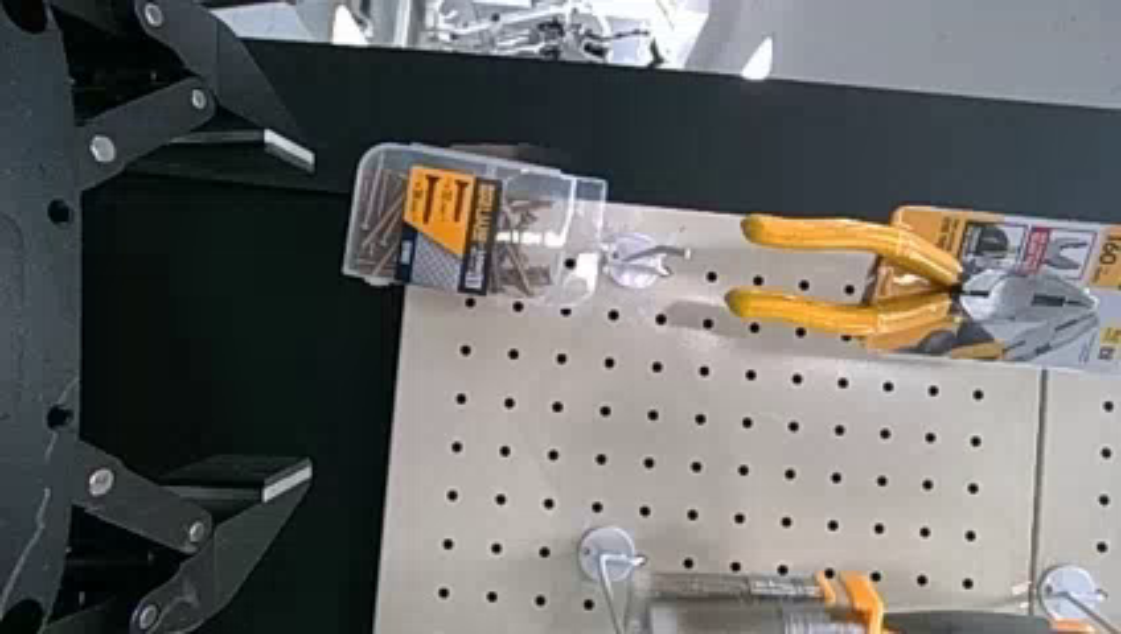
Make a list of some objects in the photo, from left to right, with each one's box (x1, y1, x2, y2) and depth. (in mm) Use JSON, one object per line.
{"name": "beige pegboard", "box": [375, 206, 1039, 634], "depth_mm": 351}
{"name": "white pegboard hook", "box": [576, 526, 648, 634], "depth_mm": 339}
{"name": "white pegboard hook", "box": [605, 232, 693, 288], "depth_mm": 352}
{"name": "yellow handled pliers", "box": [724, 214, 1097, 335], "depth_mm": 260}
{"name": "beige pegboard", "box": [1036, 370, 1121, 621], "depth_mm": 355}
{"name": "white pegboard hook", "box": [1039, 565, 1121, 634], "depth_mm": 349}

